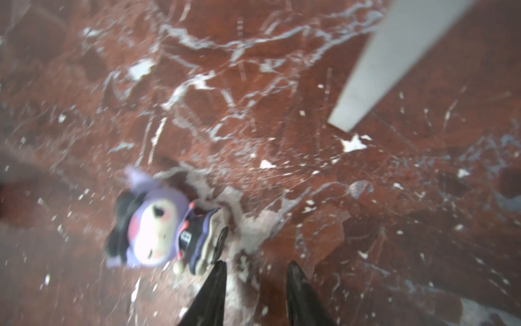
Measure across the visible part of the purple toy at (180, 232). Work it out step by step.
Real size ~ 5.5 cm
Edges: (116, 215), (223, 244)
Apparent size = sqrt((223 - 116)**2 + (244 - 215)**2) = 111 px
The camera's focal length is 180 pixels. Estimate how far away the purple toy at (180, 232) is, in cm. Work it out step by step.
Depth = focal length * real size / apparent size = 180 * 5.5 / 111 = 8.9 cm
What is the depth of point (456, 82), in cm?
9.7
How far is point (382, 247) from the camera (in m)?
0.094
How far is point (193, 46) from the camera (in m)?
0.133
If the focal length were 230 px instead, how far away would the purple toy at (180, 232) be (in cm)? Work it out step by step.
Depth = focal length * real size / apparent size = 230 * 5.5 / 111 = 11.4 cm
